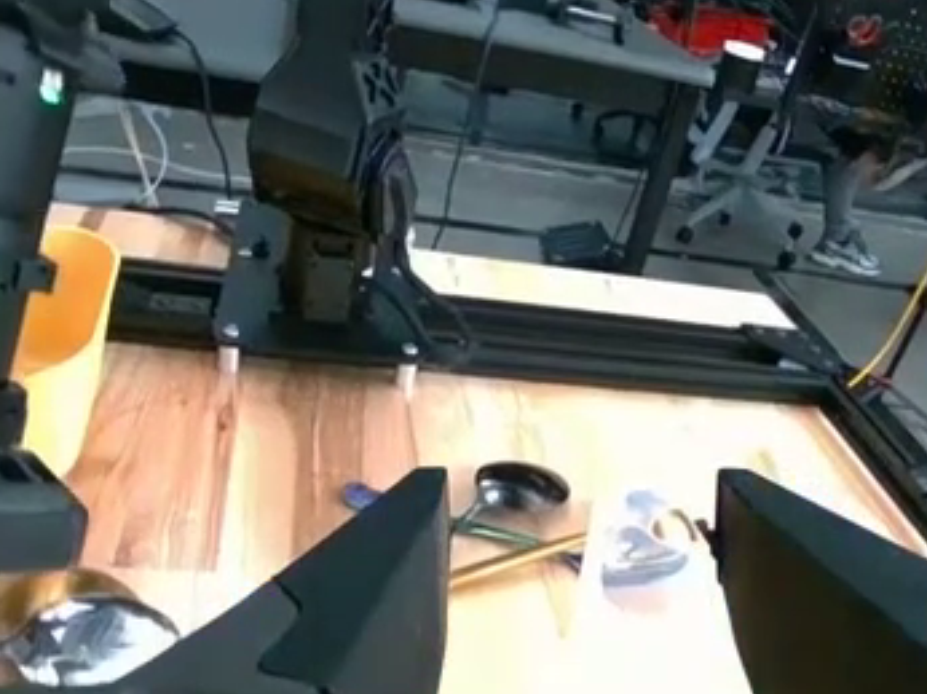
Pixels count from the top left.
left/right distance from the fingertips to the utensil seen at (95, 636)
No need to be exact. Reply in plain English. Close to 173 mm to the left.
vertical offset of the utensil seen at (95, 636) from the tool axis in the gripper's frame? No need to be exact. Reply in plain English. Nudge it 166 mm down.
